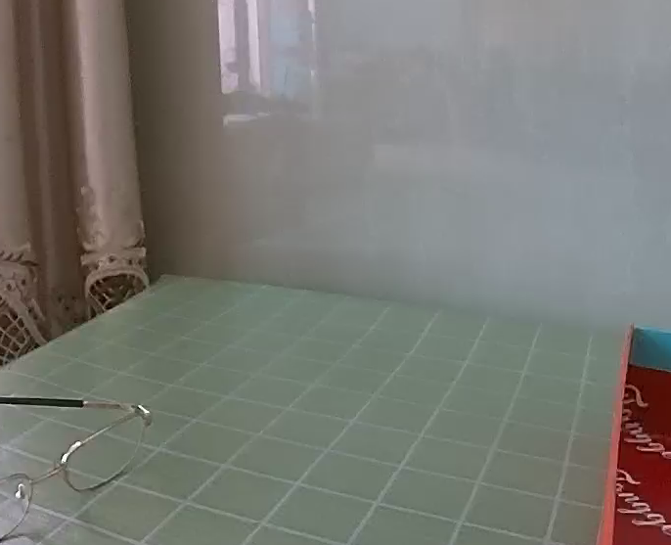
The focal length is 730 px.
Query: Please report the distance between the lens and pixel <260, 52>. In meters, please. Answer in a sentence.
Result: Pixel <260, 52> is at a depth of 0.619 m.
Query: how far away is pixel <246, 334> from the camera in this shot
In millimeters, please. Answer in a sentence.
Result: The range from the camera to pixel <246, 334> is 501 mm.
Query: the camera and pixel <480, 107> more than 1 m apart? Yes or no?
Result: No.
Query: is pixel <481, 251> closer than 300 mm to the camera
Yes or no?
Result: No.
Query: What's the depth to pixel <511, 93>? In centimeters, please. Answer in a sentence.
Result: Measured from the camera, pixel <511, 93> is 54.5 cm away.
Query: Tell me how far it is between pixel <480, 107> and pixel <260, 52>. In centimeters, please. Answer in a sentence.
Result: The distance separating pixel <480, 107> and pixel <260, 52> is roughly 19.6 cm.
